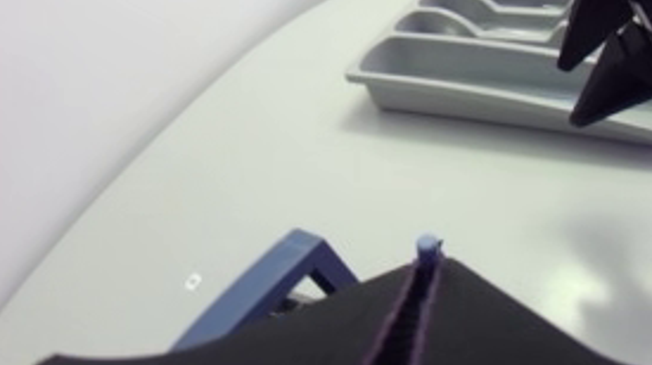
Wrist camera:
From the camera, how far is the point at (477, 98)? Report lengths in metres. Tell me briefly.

It's about 0.495 meters away.

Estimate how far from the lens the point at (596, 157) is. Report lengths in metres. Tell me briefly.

About 0.447 meters from the camera.

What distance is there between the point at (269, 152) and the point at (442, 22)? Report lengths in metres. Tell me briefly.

It comes to 0.265 meters.

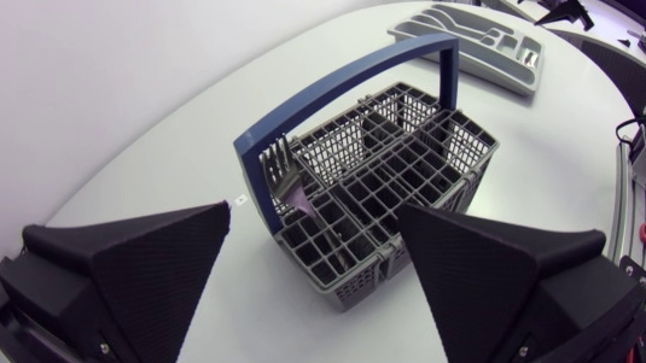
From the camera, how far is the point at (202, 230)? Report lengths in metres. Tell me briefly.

It's about 0.084 meters away.

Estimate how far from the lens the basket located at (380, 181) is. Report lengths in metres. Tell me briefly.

About 0.229 meters from the camera.

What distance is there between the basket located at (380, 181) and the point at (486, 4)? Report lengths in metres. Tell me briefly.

It comes to 1.428 meters.

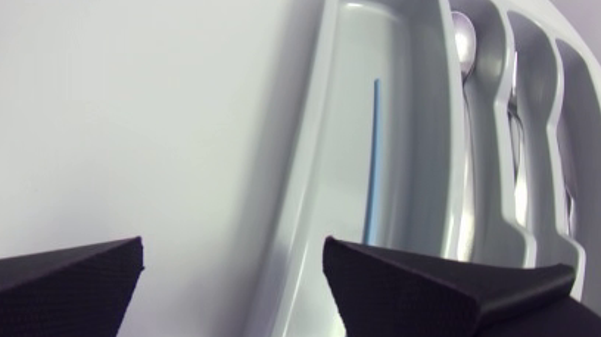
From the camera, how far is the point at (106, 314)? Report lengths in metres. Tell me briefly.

It's about 0.070 meters away.

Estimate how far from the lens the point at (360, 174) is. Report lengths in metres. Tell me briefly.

About 0.211 meters from the camera.

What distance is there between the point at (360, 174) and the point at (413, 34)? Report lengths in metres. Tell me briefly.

It comes to 0.132 meters.

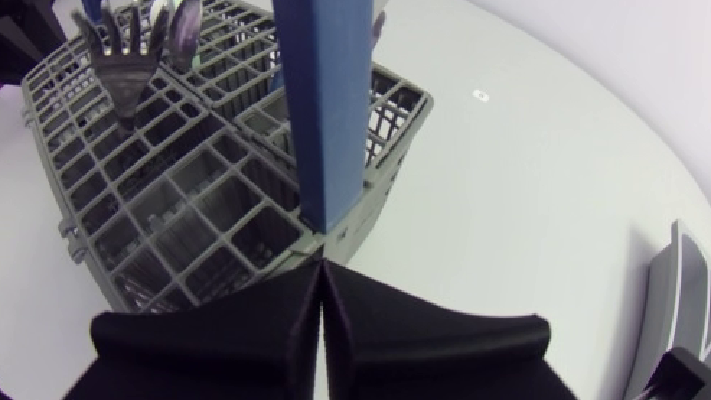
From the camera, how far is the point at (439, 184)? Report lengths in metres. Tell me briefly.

It's about 0.265 meters away.

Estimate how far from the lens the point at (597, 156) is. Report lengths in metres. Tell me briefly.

About 0.320 meters from the camera.

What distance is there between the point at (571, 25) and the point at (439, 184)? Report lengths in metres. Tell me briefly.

It comes to 0.435 meters.

